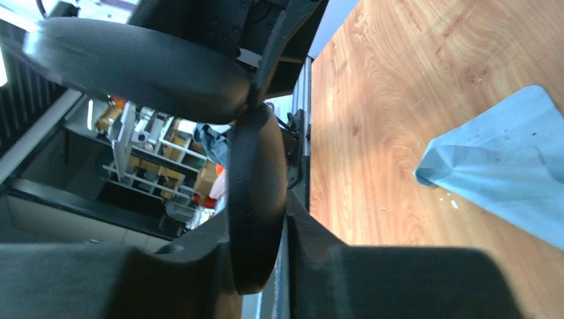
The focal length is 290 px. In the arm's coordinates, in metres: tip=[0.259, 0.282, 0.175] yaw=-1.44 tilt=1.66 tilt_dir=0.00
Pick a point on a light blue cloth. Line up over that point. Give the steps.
Light blue cloth: at (494, 161)
Where the gripper would land: (457, 278)
Gap right in the picture ≈ 0.070 m
Gap up in the picture ≈ 0.056 m
Picture right, in the arm's axes = (cos(yaw), sin(yaw)) = (cos(-1.44), sin(-1.44)) = (0.130, -0.991)
Picture up, in the arm's axes = (-sin(yaw), cos(yaw)) = (0.991, 0.130)
Move = gap right × picture right + gap up × picture up = 0.070 × (0.130, -0.991) + 0.056 × (0.991, 0.130) = (0.065, -0.062) m
New position = tip + move = (0.259, 0.282) + (0.065, -0.062) = (0.324, 0.220) m
Length of the move = √(0.065² + (-0.062)²) = 0.090 m
Lined up before moving (within 0.02 m)? 0.090 ≥ 0.02, so no
